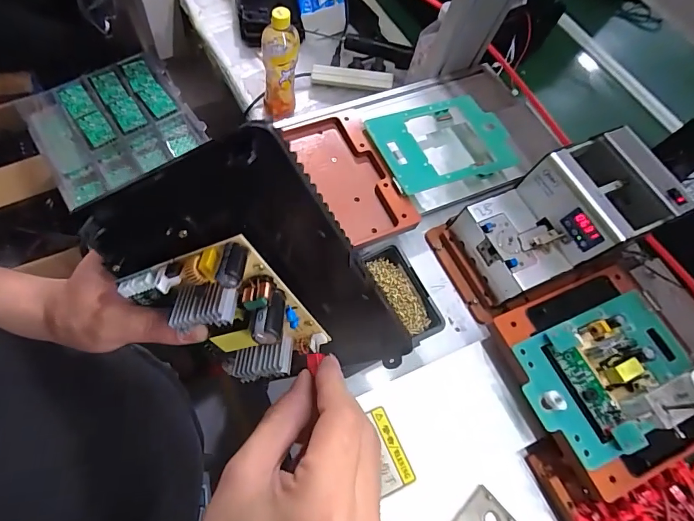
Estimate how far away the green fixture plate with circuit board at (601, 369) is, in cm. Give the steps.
Opposite edges: (536, 416), (683, 347)
Actual size ≈ 17.4 cm
Size in pixels = √((683 − 536)² + (416 − 347)²) = 162 px
Focal length ≈ 410 px
Distance = focal length × actual size / size in pixels = 410 × 17.4 / 162 = 44.0 cm
